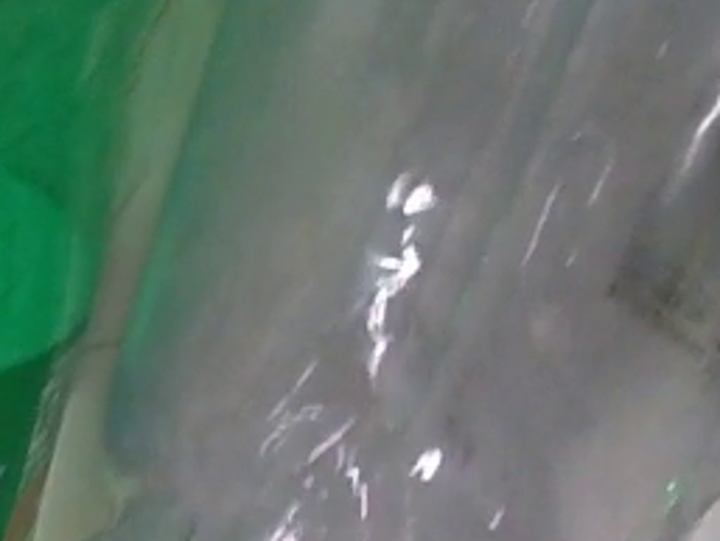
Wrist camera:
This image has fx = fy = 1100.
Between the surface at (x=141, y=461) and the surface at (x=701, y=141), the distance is 7.7 cm.
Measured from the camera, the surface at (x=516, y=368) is 12.2 cm away.
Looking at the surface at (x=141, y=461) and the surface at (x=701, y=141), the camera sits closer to the surface at (x=701, y=141).
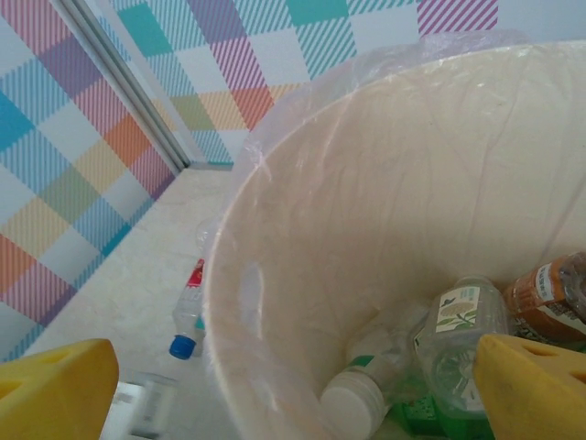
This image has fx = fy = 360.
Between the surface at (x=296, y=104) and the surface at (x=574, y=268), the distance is 22.7 cm.
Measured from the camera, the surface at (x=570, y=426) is 6.4 cm away.
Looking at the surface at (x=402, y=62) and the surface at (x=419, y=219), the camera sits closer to the surface at (x=402, y=62).
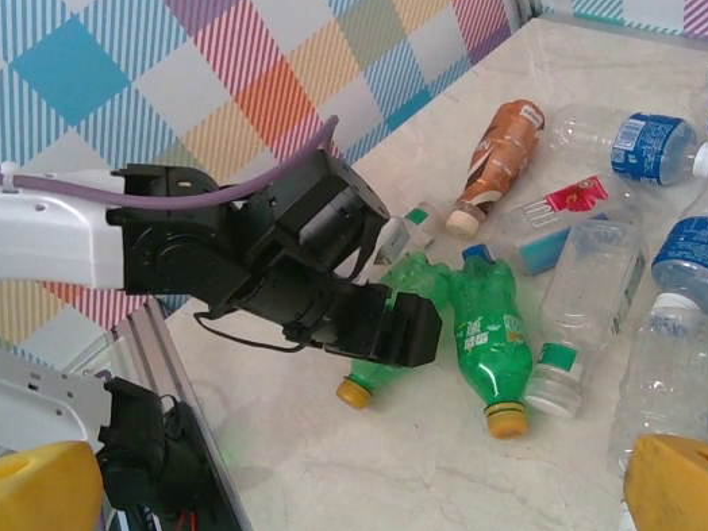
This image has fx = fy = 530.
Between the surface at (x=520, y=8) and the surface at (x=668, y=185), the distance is 46.3 cm.
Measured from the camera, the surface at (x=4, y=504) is 7.0 cm away.
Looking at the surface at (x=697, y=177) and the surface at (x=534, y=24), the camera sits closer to the surface at (x=697, y=177).
